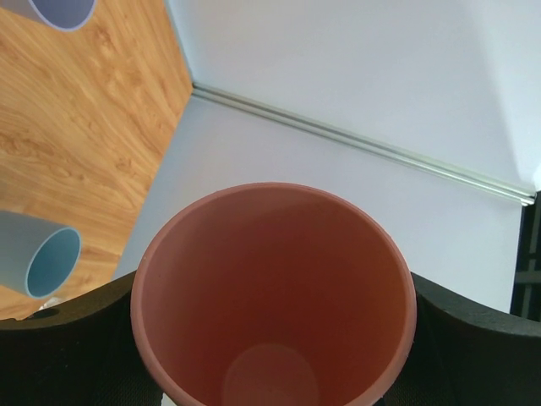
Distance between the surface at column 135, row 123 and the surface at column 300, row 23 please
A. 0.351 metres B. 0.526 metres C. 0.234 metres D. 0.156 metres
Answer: A. 0.351 metres
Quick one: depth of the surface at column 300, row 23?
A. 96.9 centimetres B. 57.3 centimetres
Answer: B. 57.3 centimetres
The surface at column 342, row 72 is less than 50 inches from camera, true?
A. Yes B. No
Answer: A. Yes
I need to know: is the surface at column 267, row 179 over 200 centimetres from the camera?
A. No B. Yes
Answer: A. No
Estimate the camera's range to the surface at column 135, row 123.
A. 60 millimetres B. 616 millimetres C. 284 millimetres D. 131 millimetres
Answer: B. 616 millimetres
